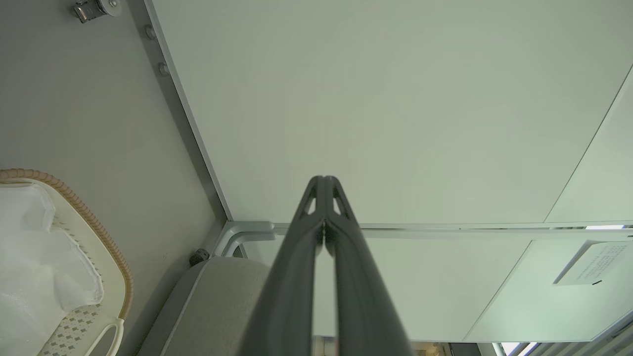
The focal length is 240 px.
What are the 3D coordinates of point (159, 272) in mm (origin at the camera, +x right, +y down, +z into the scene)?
(-436, 287, 651)

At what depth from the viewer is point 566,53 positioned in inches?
19.63

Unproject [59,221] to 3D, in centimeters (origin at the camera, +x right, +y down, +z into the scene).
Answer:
(-36.8, 7.4, 32.3)

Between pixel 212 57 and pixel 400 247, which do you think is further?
pixel 400 247

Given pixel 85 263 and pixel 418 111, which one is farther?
pixel 418 111

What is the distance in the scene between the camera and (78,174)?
0.443m

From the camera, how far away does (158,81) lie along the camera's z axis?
2.148ft

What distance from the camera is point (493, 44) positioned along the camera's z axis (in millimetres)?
509

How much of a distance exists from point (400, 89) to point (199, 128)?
0.567 metres

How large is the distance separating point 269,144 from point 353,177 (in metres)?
0.281

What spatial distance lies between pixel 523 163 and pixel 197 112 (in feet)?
3.071

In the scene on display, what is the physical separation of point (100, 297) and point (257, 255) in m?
0.709

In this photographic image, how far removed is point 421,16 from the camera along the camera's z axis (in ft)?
1.627

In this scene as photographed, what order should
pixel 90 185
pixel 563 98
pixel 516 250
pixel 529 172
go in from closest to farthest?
pixel 90 185 < pixel 563 98 < pixel 529 172 < pixel 516 250

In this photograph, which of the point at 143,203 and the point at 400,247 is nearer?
the point at 143,203

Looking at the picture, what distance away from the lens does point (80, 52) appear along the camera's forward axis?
443 millimetres

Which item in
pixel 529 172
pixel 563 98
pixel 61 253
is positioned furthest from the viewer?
pixel 529 172

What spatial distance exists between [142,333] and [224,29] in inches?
30.37

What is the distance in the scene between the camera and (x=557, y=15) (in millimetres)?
463

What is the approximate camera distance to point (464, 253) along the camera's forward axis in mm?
916

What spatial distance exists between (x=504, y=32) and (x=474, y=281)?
96.8 cm

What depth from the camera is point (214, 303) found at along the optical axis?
58.5 centimetres

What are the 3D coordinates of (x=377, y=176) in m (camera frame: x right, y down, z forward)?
(0.188, 0.021, 0.755)
